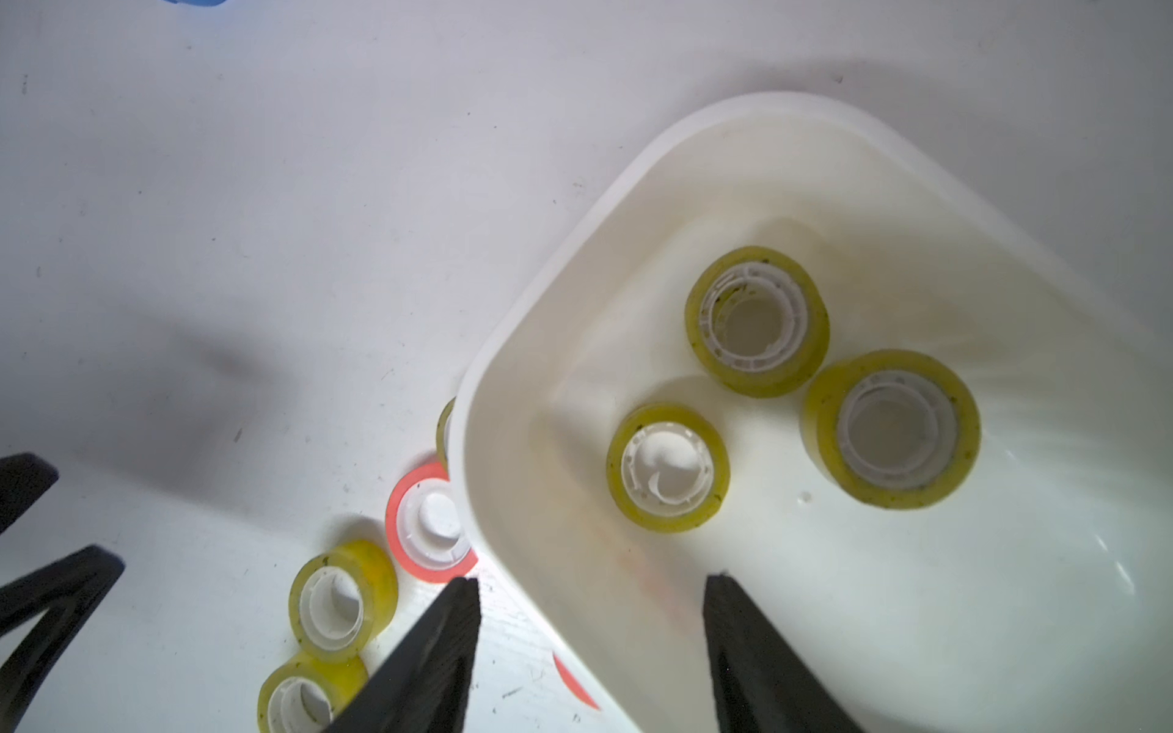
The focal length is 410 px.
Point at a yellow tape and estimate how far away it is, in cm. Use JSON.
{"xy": [336, 627], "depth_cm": 20.0}
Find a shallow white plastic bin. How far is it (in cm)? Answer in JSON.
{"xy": [983, 612], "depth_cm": 16.0}
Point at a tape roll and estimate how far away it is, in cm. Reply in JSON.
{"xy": [889, 410], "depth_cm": 13.9}
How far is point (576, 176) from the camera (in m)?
0.194
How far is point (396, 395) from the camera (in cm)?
20.7
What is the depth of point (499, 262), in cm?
19.9
